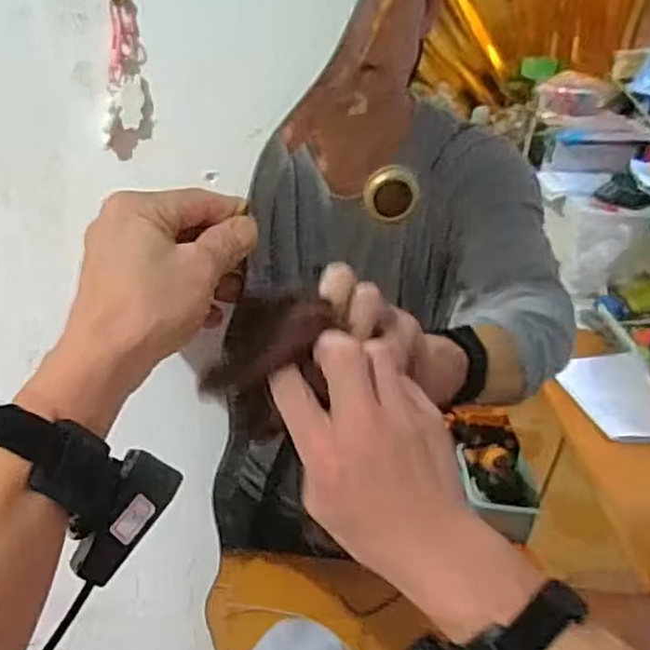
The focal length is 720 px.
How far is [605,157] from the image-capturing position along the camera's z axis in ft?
8.10

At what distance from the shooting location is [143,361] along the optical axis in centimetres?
35.0

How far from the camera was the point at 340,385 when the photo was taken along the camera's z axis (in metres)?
0.41

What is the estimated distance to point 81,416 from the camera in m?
0.32

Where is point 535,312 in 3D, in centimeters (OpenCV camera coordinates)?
(17.9, -0.6, 70.4)

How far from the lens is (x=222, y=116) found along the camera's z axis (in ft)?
1.43

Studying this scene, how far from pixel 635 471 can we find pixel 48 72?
1.40 meters

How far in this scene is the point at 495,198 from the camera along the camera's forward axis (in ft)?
2.92

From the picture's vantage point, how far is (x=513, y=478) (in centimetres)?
211.5

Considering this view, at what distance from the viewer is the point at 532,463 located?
2399 millimetres

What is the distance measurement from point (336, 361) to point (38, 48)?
24.5 cm

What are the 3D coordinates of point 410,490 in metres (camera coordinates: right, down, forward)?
(0.042, 0.090, 0.393)

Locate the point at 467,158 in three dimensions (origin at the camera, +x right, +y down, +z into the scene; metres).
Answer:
(0.151, -0.183, 0.906)

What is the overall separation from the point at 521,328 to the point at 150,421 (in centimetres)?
35.8

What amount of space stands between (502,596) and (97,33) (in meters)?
0.37

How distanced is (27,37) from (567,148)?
2367 millimetres

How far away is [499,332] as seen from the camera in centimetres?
68.3
